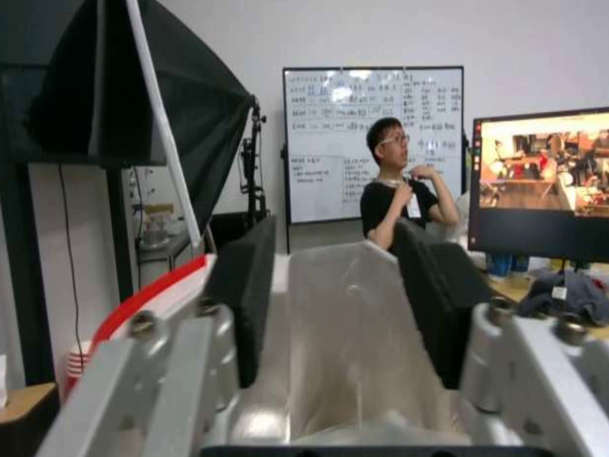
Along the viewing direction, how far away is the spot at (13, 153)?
~66.4 centimeters

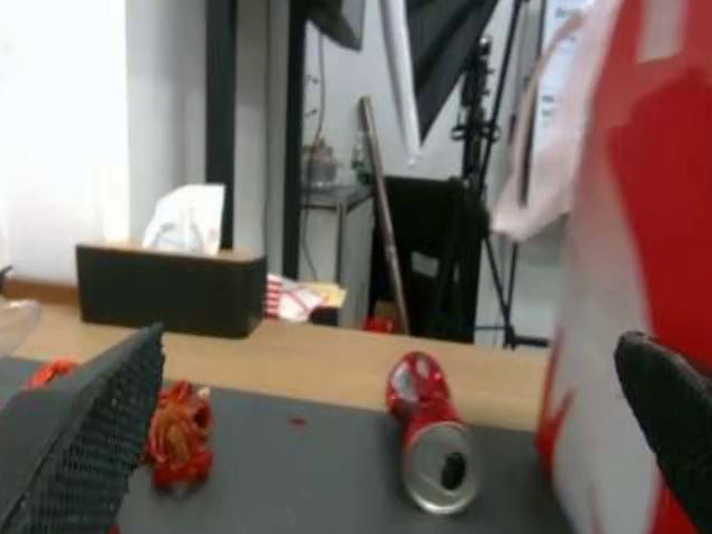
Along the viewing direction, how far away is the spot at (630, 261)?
~26.7 centimeters

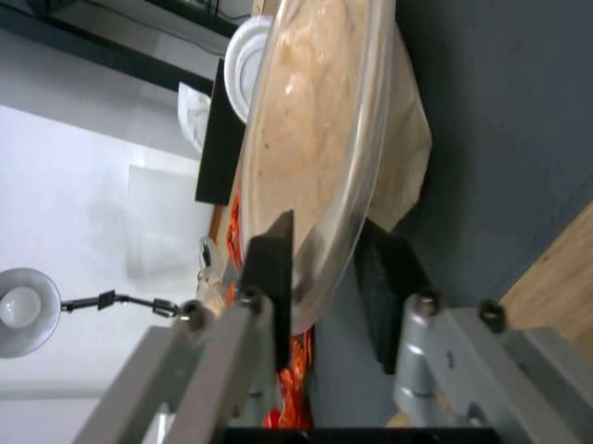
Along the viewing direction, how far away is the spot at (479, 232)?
~12.7 centimeters

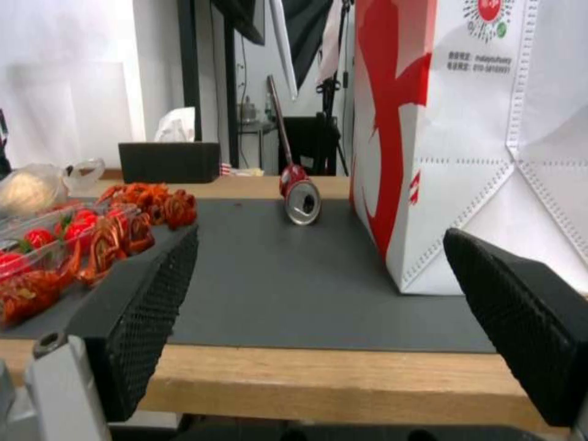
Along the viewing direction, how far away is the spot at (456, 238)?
~11.1 centimeters

